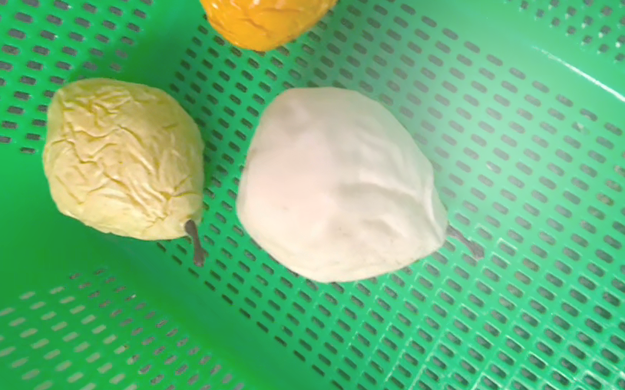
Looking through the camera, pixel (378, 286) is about 245 mm away.
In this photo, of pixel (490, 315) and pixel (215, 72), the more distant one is pixel (215, 72).
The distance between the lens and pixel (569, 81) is 209 mm.
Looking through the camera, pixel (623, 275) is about 205 mm away.
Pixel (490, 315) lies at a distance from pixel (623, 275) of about 59 mm.
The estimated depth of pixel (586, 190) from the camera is 209 mm.
